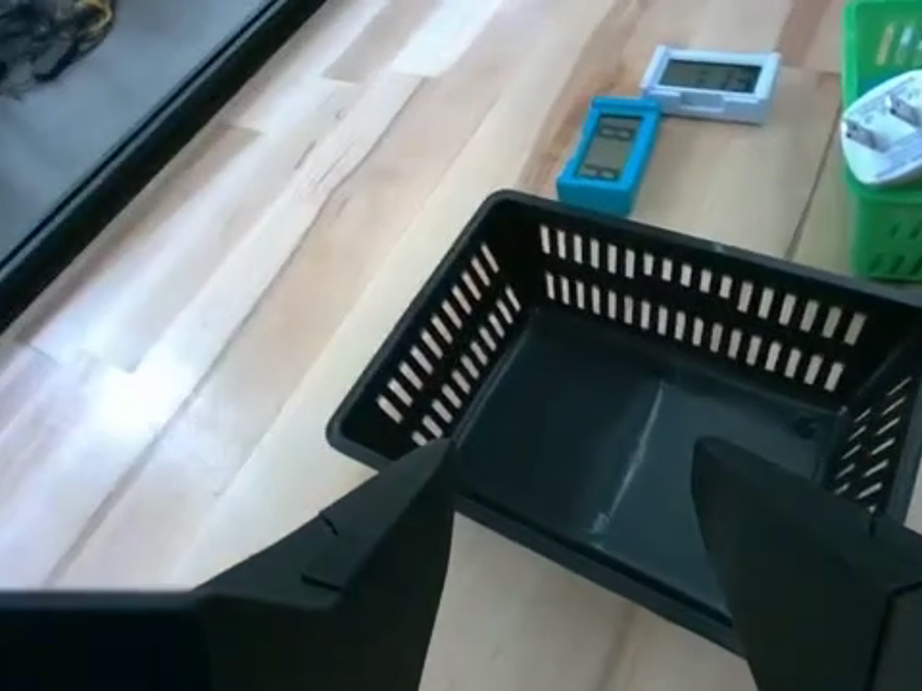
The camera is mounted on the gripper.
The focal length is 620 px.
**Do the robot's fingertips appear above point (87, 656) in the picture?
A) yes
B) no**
A) yes

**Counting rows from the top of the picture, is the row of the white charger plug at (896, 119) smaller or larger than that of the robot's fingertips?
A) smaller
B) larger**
A) smaller

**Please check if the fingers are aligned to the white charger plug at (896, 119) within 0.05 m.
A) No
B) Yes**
A) No

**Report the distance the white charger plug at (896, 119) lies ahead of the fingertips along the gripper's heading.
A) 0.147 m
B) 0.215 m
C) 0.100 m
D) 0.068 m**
C) 0.100 m

